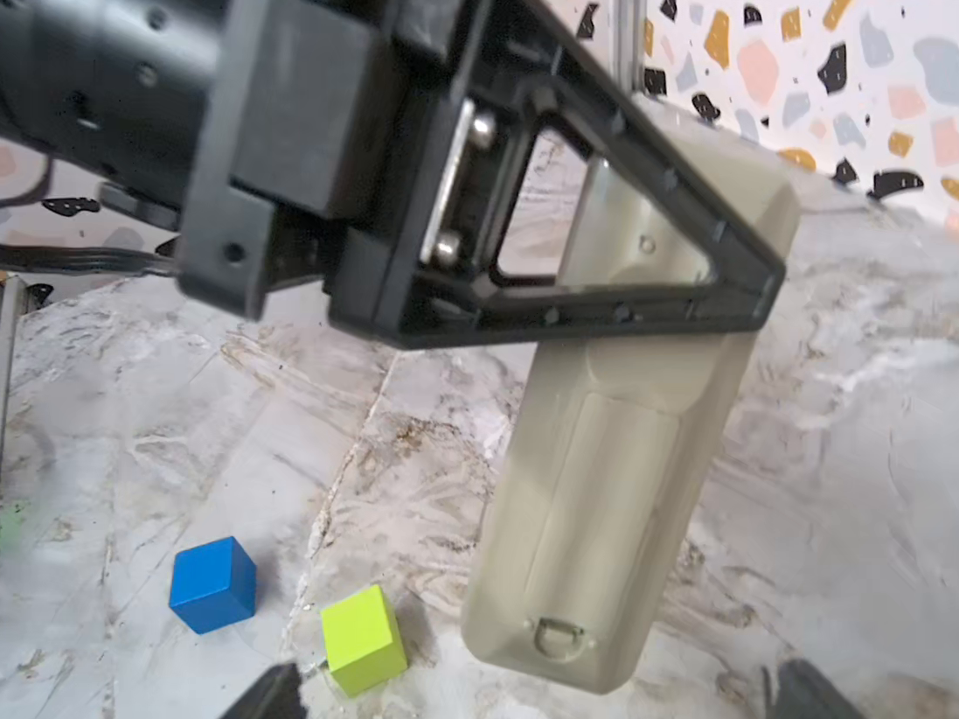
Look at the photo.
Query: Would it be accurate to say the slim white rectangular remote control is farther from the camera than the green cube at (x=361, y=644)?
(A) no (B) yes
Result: (A) no
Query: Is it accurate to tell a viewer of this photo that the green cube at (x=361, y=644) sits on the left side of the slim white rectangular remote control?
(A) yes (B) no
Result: (A) yes
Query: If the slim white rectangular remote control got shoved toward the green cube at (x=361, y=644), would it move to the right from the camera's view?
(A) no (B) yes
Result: (A) no
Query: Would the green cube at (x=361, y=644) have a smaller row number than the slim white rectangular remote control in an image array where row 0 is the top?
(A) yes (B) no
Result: (B) no
